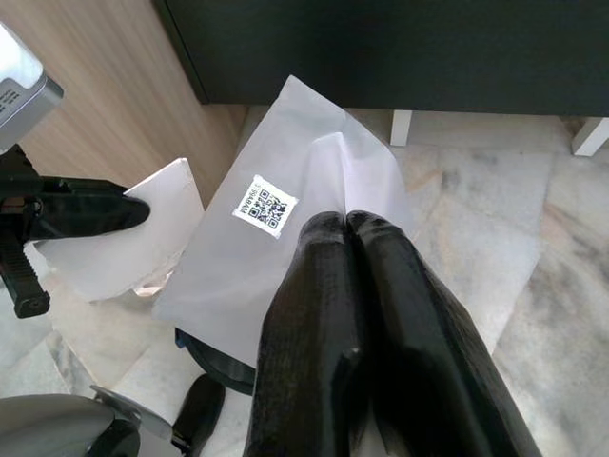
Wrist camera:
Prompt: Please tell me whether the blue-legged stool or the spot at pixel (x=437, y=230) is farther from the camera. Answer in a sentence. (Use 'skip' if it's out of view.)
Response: skip

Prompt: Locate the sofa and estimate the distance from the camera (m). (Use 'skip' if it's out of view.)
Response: skip

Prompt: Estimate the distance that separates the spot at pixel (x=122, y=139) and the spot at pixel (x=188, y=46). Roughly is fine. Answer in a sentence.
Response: It comes to 0.19 meters.

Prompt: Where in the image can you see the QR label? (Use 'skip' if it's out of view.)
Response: (x=265, y=206)

